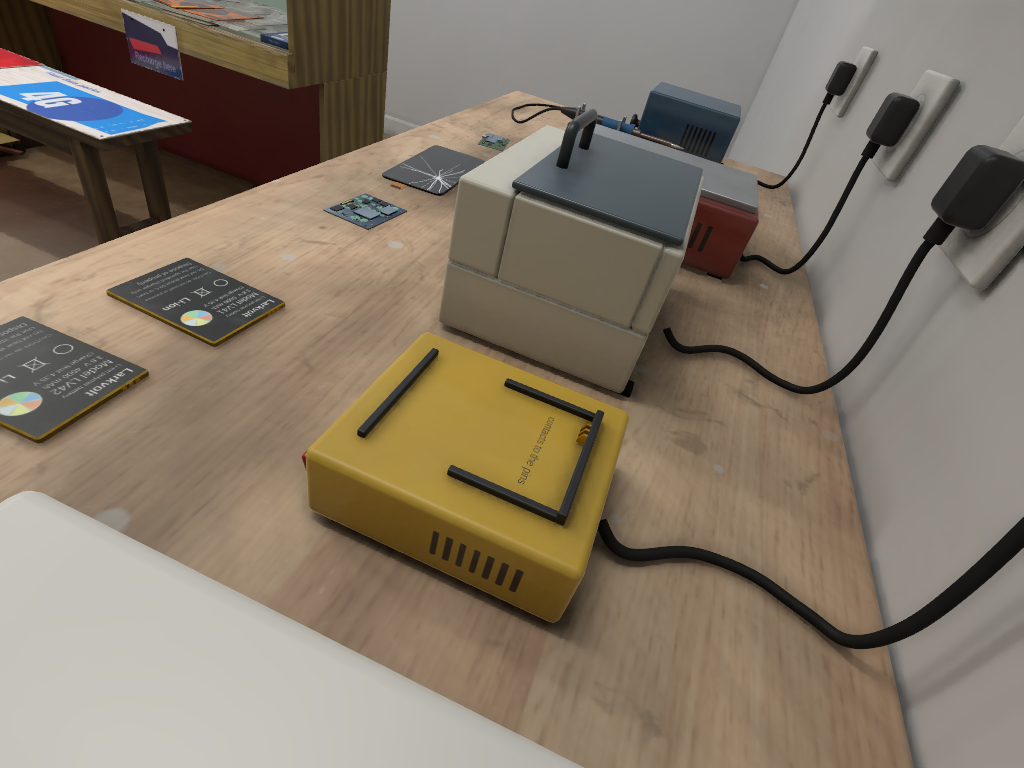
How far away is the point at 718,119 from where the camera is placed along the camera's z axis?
2.609 feet

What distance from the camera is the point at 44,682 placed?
0.096 m

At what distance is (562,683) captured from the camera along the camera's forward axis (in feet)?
0.711

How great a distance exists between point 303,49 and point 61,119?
2.021ft

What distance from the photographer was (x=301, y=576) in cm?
22.8

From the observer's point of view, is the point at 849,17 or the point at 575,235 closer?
the point at 575,235

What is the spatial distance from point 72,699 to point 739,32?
2985mm

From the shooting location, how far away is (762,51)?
7.790 feet

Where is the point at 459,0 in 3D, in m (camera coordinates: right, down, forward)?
(-0.262, -1.912, 2.672)

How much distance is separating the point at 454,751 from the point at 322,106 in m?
1.865

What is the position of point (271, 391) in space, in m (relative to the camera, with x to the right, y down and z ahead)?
(-0.137, 0.004, 0.305)

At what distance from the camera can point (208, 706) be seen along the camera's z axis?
0.098m

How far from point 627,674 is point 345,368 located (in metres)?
0.228

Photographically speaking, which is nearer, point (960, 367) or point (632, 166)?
point (960, 367)

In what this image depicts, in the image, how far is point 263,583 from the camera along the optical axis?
8.73 inches

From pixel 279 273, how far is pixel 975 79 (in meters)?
0.556

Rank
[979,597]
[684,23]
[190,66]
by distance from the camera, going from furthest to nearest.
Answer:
[684,23]
[190,66]
[979,597]

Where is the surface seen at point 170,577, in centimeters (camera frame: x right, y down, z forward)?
(-7.3, 4.1, 11.4)

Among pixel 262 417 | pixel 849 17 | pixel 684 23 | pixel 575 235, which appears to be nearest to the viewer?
pixel 262 417

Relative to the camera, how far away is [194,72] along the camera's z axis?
2.100 metres

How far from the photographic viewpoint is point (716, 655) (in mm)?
240

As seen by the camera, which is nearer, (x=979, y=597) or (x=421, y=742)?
(x=421, y=742)

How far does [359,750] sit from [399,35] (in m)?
3.415
